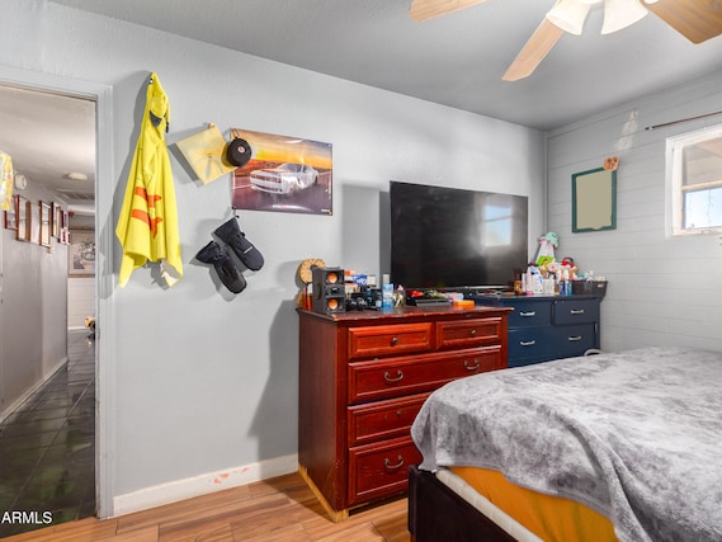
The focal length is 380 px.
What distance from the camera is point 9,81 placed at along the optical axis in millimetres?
1846

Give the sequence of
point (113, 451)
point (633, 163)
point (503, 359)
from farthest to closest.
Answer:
point (633, 163) → point (503, 359) → point (113, 451)

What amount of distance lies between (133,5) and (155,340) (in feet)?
5.76

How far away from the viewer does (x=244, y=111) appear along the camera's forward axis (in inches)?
92.7

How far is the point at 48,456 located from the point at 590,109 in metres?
4.89

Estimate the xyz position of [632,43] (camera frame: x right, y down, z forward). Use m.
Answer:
(1.62, -1.35, 2.21)

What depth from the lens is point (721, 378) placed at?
1465mm

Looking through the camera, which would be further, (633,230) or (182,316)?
(633,230)

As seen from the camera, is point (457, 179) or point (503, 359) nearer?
point (503, 359)

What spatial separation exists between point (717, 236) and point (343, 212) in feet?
8.49

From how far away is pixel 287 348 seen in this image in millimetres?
2459

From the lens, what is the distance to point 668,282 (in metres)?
2.81

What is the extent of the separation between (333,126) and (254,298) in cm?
129

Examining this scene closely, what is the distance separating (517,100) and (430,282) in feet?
5.35

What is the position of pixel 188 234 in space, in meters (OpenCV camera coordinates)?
(-1.01, -0.22, 2.22)

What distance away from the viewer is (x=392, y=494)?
2069mm

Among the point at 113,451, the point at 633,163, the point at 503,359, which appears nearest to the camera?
the point at 113,451

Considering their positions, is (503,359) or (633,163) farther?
(633,163)

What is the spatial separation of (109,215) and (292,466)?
1845 millimetres

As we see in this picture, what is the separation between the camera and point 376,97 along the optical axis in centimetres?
277

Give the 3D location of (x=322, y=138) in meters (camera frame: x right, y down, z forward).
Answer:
(-0.26, -0.90, 2.58)

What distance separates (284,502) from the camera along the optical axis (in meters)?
2.12

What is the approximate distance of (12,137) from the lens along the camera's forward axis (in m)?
3.63
